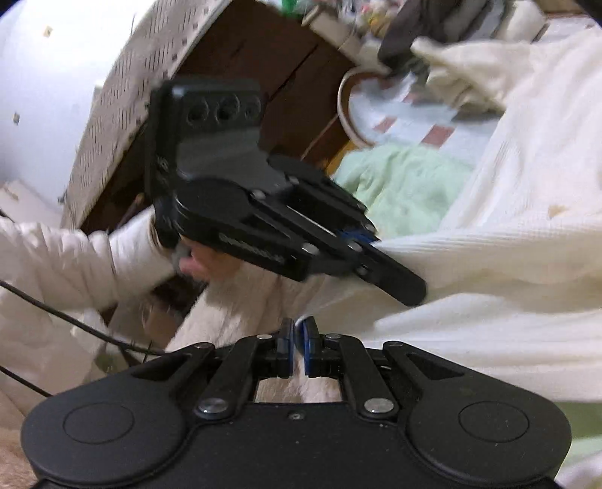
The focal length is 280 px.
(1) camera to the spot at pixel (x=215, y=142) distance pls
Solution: I'd estimate 17.0 centimeters.
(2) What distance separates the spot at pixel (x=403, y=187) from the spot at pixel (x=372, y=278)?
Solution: It comes to 26.3 centimeters.
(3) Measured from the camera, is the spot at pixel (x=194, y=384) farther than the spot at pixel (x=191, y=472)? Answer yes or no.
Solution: yes
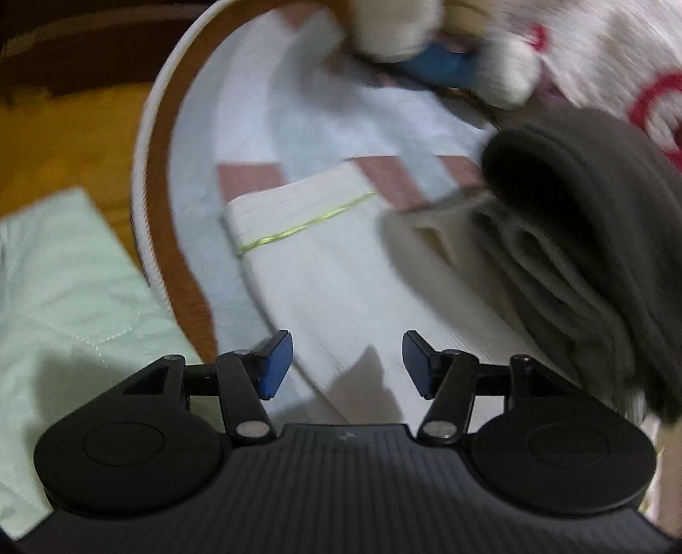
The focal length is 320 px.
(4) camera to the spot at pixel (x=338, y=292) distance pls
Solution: I'd estimate 19.9 centimeters.
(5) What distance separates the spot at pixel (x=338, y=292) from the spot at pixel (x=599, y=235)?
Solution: It comes to 15.9 centimeters.
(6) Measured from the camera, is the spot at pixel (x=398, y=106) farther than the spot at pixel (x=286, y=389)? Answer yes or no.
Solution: yes
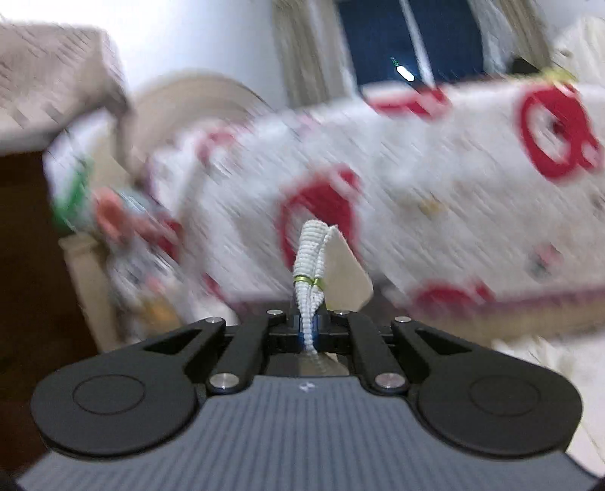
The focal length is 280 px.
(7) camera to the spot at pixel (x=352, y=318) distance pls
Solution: I'd estimate 10.1 centimeters.
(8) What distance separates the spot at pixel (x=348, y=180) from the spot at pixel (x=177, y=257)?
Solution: It comes to 49.6 centimeters.
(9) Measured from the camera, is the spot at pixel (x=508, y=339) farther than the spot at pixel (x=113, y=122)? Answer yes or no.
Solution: no
